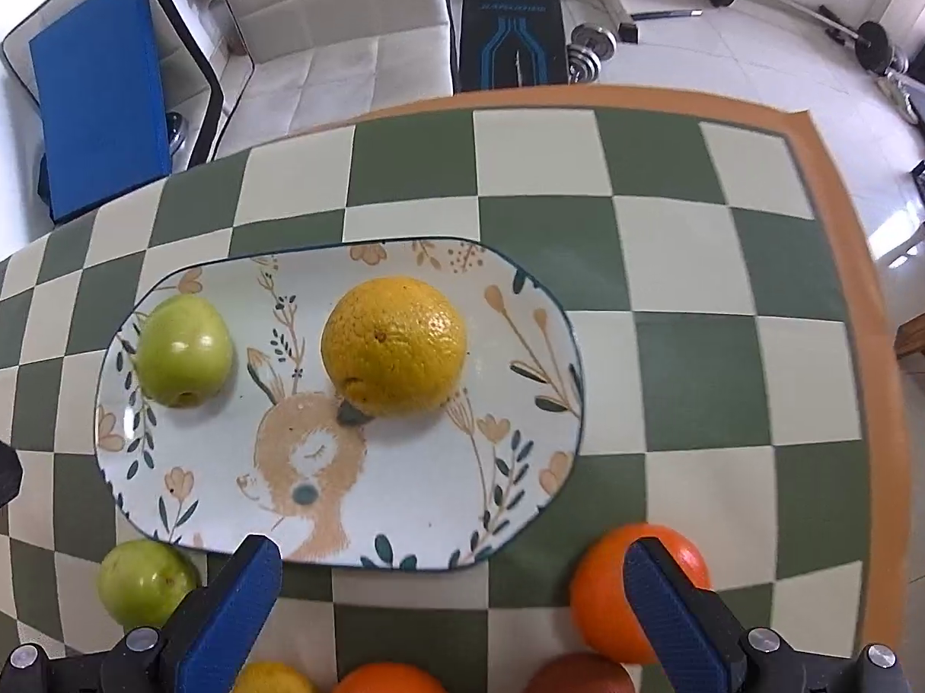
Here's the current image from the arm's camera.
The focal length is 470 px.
Can you tell me whether the green apple at (184, 351) or the floral plate at (424, 505) is smaller in real life?
the green apple
Pick the green apple at (184, 351) as your reference: is the floral plate at (424, 505) to the left or to the right in the frame?
right
How far should the floral plate at (424, 505) move left/right, up/down and forward/back, in the camera's frame, to reach where the large yellow orange at (393, 347) is? Report lengths in centimeters.
1.0 cm left, then 7.0 cm up, then 3.9 cm back
